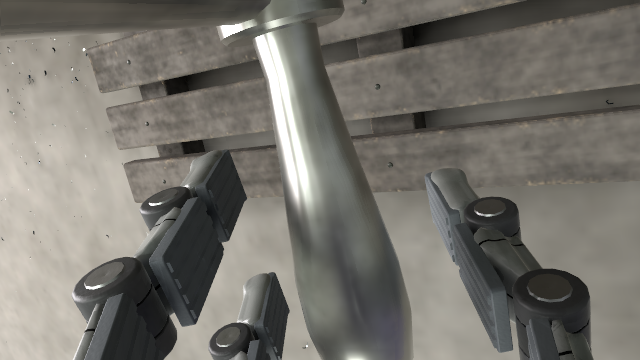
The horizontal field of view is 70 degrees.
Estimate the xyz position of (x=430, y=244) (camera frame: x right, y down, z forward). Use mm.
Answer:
(137, 80, 562)

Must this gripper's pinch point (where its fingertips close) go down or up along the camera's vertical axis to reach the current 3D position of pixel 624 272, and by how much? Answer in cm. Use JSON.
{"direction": "down", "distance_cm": 7.5}

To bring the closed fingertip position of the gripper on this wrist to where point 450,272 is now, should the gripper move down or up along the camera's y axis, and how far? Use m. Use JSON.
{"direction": "down", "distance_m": 0.093}

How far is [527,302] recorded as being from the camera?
3.74 inches

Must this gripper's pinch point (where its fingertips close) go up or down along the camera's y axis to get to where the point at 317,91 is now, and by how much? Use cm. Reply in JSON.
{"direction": "up", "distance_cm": 4.2}

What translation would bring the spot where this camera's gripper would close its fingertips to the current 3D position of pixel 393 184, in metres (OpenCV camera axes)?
(0.069, -0.017, 0.329)

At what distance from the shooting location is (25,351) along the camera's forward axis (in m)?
1.146

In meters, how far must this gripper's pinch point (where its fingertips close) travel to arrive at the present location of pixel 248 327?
0.043

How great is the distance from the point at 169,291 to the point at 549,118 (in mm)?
387

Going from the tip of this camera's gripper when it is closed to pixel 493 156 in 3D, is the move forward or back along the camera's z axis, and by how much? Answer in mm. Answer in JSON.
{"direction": "forward", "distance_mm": 275}

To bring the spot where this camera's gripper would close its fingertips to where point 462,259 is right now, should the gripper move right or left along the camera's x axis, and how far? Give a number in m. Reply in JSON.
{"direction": "right", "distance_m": 0.030}

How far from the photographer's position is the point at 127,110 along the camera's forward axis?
2.031 ft

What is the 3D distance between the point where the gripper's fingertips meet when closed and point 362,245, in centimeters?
4.5

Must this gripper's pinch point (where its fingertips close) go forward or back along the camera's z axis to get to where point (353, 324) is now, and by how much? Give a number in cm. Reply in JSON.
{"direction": "back", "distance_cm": 4.4}

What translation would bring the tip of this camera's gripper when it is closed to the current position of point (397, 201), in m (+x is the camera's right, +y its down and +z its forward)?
(0.088, 0.005, 0.410)

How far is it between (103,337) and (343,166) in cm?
6.0

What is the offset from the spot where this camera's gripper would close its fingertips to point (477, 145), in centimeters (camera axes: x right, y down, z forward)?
(14.1, -5.5, 27.8)

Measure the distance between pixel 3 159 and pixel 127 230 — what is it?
0.337m

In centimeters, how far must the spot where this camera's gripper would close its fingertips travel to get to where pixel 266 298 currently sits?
3.8

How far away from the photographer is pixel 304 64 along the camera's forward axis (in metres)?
0.102
